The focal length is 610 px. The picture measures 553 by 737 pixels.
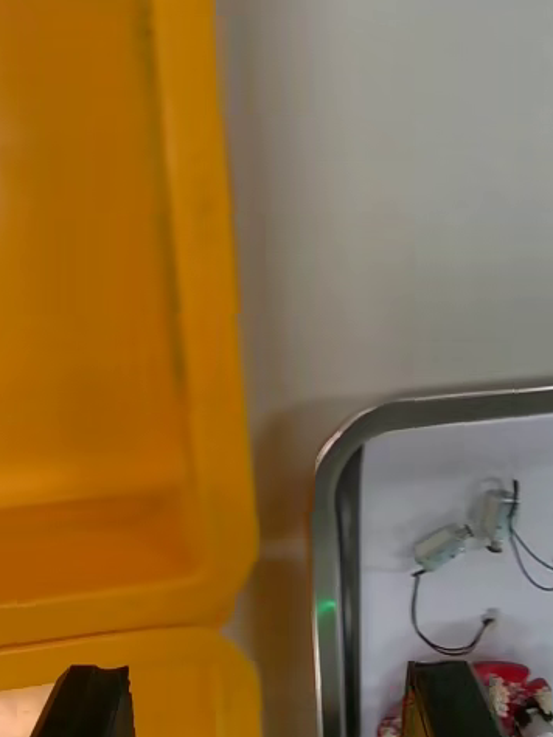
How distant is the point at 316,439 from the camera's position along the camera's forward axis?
0.262 metres

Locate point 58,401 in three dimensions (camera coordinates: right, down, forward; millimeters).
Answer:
(-86, 13, 240)

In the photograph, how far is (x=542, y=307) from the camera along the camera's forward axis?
0.265m

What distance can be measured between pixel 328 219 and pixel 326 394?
7.1 cm

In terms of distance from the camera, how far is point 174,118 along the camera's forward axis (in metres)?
0.165

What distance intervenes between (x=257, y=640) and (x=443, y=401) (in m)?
0.143

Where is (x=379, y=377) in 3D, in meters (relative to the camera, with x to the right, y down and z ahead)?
(0.044, 0.004, 0.260)

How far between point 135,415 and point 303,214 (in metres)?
0.104

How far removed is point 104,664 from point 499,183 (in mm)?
233

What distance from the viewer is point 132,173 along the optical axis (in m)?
0.227

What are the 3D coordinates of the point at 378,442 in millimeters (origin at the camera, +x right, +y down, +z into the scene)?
(44, 33, 264)

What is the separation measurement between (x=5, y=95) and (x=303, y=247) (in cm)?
11.9

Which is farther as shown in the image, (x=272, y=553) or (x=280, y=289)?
(x=272, y=553)

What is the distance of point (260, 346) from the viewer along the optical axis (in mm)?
250

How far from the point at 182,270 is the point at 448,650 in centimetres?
23.4

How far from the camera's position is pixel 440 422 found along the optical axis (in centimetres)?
23.7

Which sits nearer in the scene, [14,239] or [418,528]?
[14,239]

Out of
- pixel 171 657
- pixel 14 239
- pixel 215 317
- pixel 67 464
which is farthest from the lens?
pixel 67 464

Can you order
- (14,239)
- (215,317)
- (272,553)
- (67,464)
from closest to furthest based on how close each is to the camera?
1. (215,317)
2. (14,239)
3. (67,464)
4. (272,553)

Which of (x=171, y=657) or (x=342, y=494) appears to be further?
(x=342, y=494)

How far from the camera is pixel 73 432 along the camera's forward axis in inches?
9.57

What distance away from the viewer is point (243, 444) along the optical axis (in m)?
0.186

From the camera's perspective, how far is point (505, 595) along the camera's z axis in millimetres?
292
